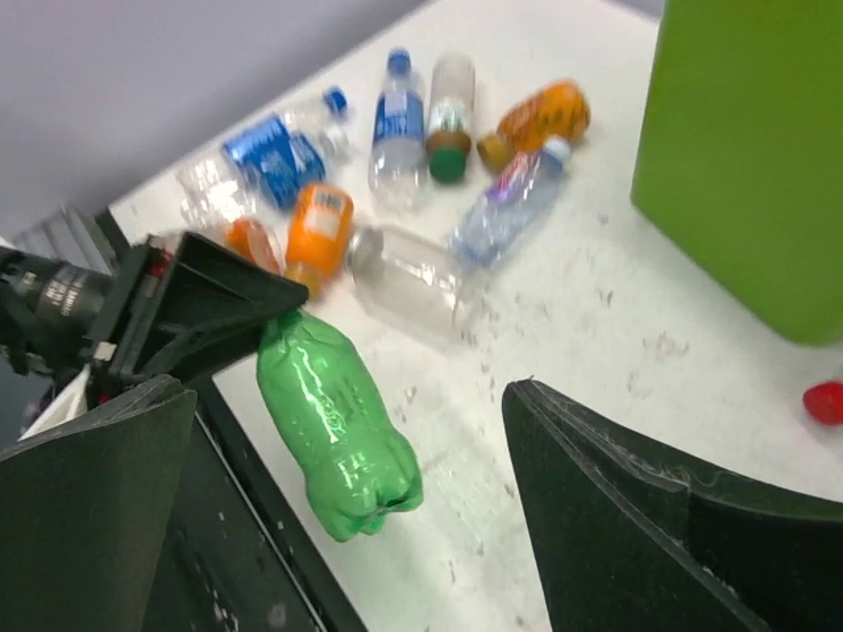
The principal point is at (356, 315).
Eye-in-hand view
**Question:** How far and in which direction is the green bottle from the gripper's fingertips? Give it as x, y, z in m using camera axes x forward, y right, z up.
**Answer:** 0.148, 0.002, -0.054

